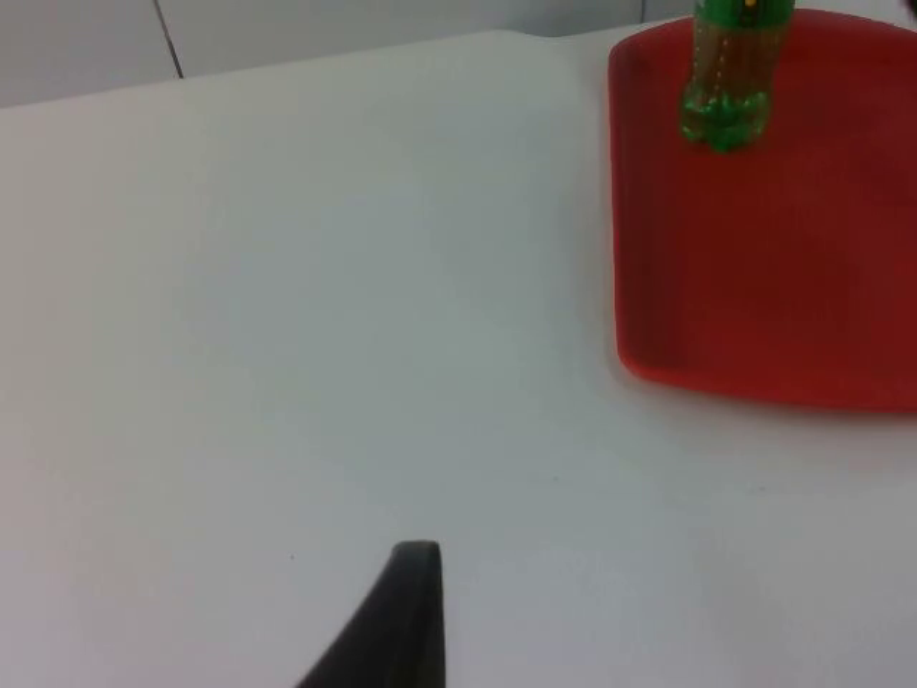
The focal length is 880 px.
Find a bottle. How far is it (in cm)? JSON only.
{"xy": [740, 35], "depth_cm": 55.2}
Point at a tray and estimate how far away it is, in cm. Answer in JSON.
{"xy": [765, 258], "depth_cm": 55.2}
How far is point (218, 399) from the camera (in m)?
0.504
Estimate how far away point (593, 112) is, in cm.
66.3
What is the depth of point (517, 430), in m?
0.480
